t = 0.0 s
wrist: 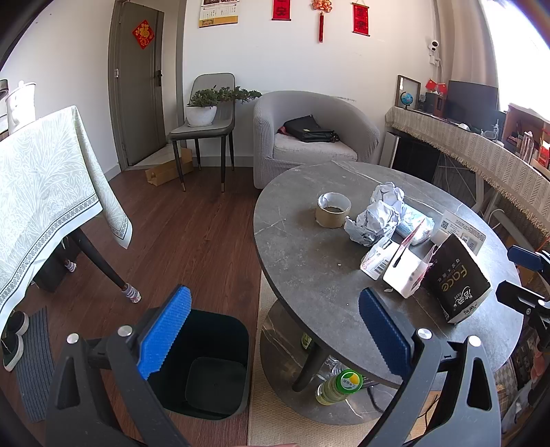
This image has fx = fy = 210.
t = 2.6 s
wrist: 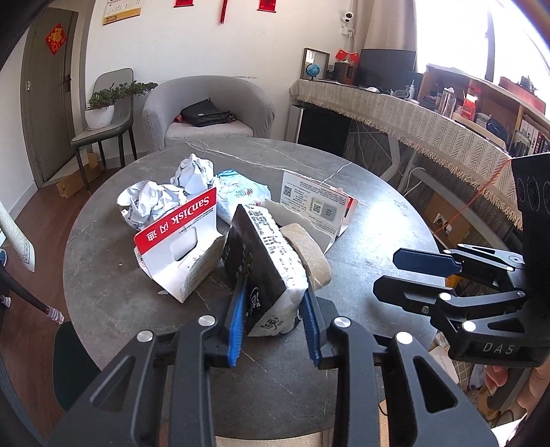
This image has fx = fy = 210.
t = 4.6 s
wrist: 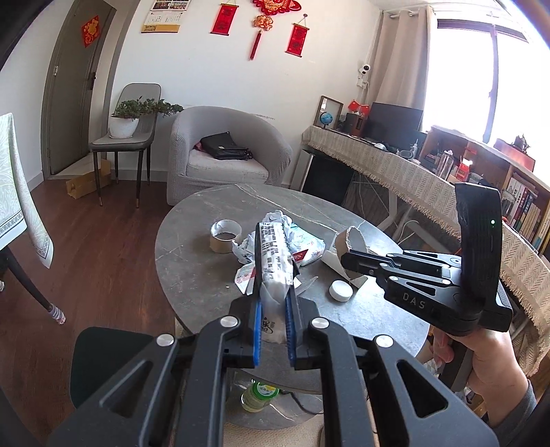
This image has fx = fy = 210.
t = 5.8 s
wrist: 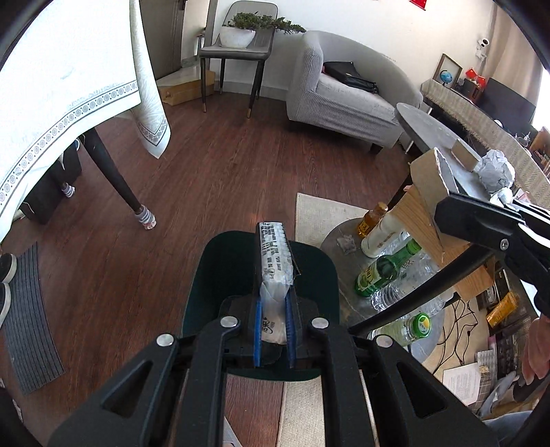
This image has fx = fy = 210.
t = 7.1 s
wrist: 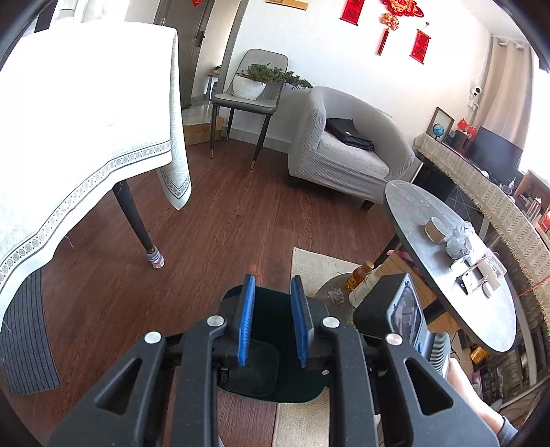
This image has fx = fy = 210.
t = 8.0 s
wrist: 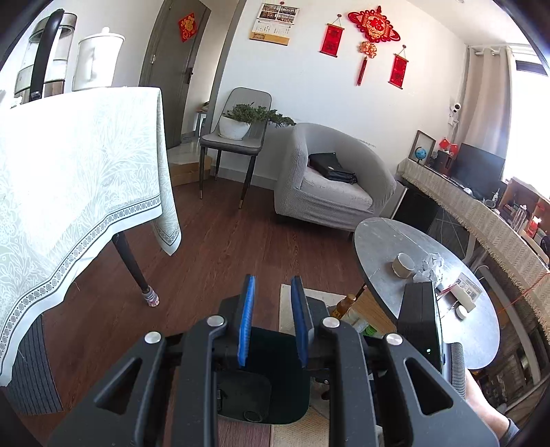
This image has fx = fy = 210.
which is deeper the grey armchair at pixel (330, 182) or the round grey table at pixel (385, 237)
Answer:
the grey armchair
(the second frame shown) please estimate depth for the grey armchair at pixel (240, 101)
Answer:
Depth: 1.140 metres.
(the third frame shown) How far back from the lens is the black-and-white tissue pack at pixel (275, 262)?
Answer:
Approximately 0.104 metres.
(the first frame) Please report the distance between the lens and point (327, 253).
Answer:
I'd say 0.209 metres.
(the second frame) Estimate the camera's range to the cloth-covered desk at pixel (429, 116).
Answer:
0.550 metres or so.
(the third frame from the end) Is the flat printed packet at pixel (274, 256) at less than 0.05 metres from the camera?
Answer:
No.
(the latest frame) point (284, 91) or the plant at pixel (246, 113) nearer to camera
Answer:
Looks like the plant at pixel (246, 113).
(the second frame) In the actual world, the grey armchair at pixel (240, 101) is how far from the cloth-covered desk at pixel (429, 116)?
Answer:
It's about 1.054 metres.
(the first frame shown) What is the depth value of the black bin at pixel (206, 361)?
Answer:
I'd estimate 0.531 metres.
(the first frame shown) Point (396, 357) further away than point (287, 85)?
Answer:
No.
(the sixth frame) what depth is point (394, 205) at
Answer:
1.615 metres or so.
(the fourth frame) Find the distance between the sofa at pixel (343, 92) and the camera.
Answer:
0.857 metres or so.
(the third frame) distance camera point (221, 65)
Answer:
Somewhere near 1.220 metres.
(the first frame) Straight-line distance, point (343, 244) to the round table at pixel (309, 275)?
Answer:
Estimated: 0.061 metres.
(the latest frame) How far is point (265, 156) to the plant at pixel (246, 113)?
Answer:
It's about 0.551 metres.
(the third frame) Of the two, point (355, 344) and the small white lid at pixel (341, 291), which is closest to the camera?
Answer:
I'd say point (355, 344).
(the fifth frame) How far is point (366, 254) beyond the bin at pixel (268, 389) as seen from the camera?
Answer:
That's about 0.568 metres.
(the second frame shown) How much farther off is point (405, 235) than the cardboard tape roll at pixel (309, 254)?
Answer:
0.090 metres more distance.
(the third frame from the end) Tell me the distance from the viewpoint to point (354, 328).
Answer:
0.394 metres.
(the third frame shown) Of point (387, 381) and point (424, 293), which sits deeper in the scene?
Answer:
Point (424, 293), it's more distant.
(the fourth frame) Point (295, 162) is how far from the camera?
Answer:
0.968 metres or so.
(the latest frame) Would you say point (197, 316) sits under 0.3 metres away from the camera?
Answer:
No.
